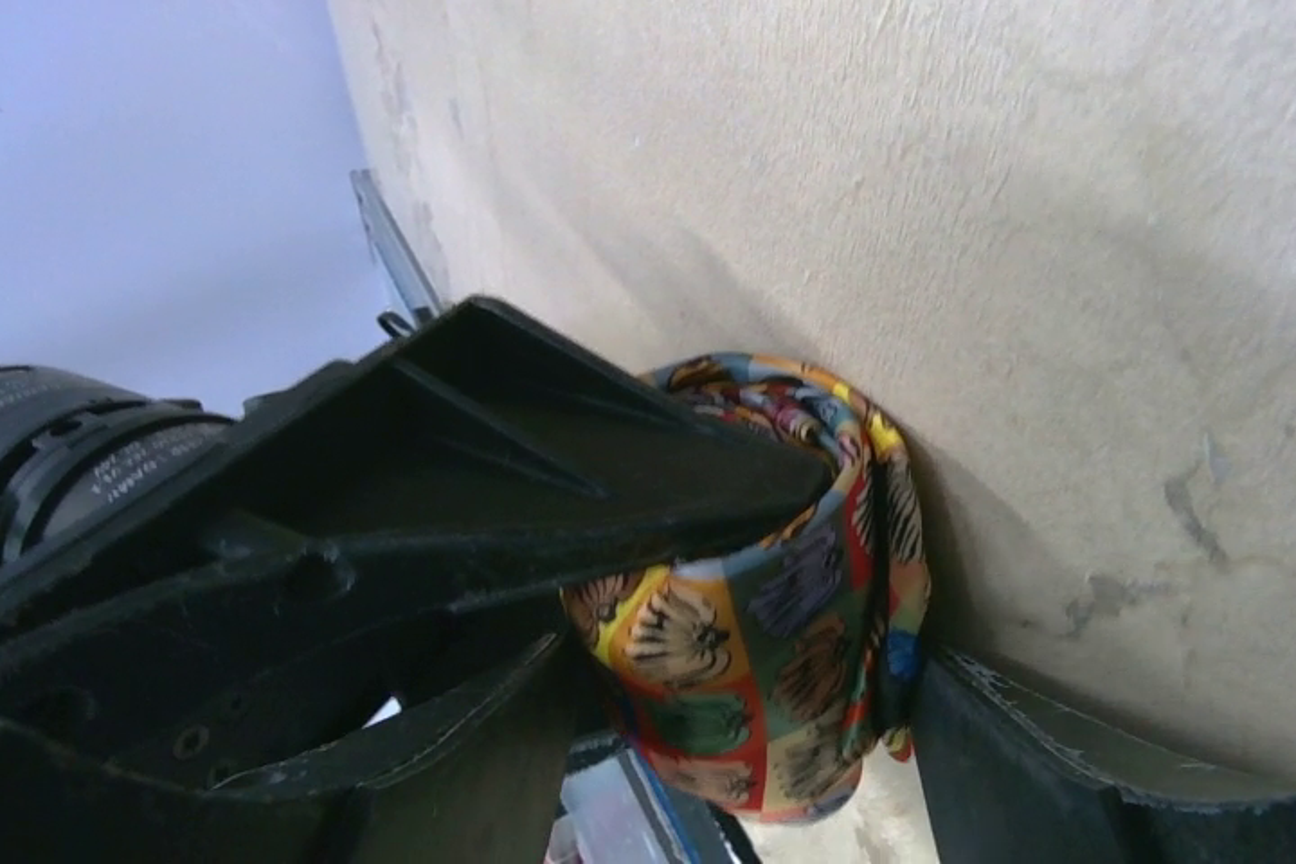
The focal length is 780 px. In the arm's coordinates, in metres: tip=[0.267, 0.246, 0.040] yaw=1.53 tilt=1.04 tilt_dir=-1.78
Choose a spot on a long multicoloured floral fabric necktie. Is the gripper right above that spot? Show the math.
Long multicoloured floral fabric necktie: pixel (753, 643)
Spot straight below the gripper: (735, 635)
Offset right in the picture ≈ 0.016 m
Offset up in the picture ≈ 0.017 m
Picture right, in the arm's axes = (cos(yaw), sin(yaw)) = (cos(1.53), sin(1.53)) = (0.041, 0.999)
Picture up, in the arm's axes = (-sin(yaw), cos(yaw)) = (-0.999, 0.041)
Move = offset right · picture right + offset up · picture up = 0.016 · (0.041, 0.999) + 0.017 · (-0.999, 0.041) = (-0.016, 0.017) m
New position = tip + move = (0.267, 0.246) + (-0.016, 0.017) = (0.251, 0.263) m
Length of the move = √((-0.016)² + 0.017²) = 0.023 m
Lined up (within 0.02 m)? 0.023 ≥ 0.02, so no
